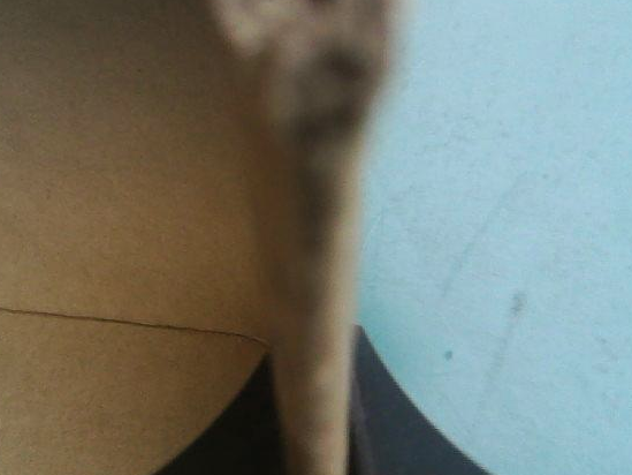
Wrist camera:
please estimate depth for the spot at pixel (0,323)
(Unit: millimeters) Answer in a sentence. The camera sees the spot at pixel (0,323) at a depth of 200 millimeters.
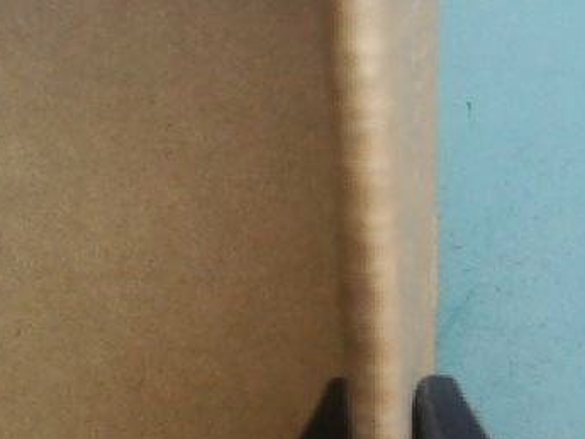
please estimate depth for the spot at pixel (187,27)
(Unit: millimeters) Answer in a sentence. The camera sees the spot at pixel (187,27) at a depth of 174 millimeters.
